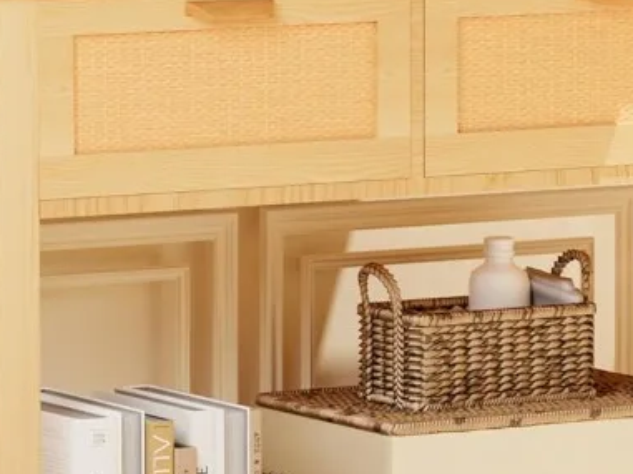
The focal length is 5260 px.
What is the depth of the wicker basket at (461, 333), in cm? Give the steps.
Opposite edges: (360, 339), (594, 324)
Real span ≈ 27.8 cm
Span in pixels = sqrt((594 - 360)^2 + (339 - 324)^2) = 234 px
Depth = focal length * real span / span in pixels = 5260 * 27.8 / 234 = 624.9 cm
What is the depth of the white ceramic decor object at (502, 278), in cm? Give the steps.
Opposite edges: (499, 236), (499, 311)
Real span ≈ 8.9 cm
Span in pixels = 311 - 236 = 75 px
Depth = focal length * real span / span in pixels = 5260 * 8.9 / 75 = 624.2 cm
